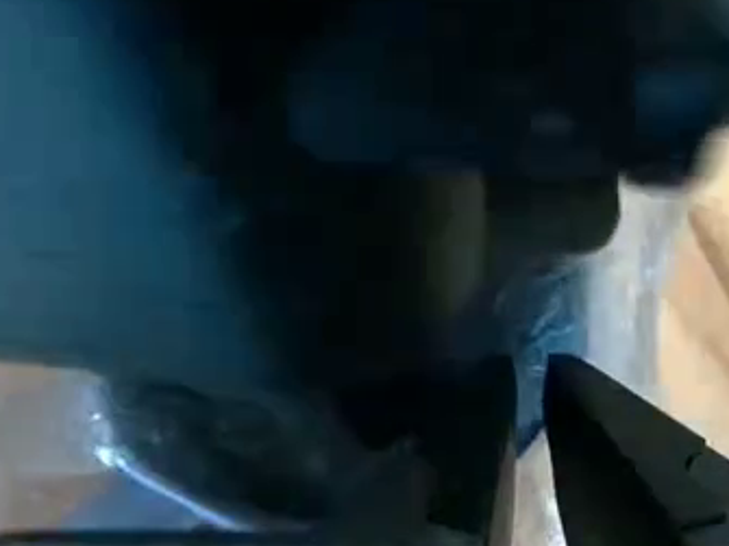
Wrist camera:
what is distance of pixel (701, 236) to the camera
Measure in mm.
Close to 236 millimeters.
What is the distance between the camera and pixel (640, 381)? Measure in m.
Roughly 0.211 meters from the viewpoint.
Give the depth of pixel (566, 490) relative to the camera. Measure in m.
About 0.087 meters.
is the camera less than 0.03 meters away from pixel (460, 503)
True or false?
False
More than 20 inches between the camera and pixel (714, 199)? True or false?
False
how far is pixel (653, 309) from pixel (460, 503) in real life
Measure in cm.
Close to 18.3 centimeters.
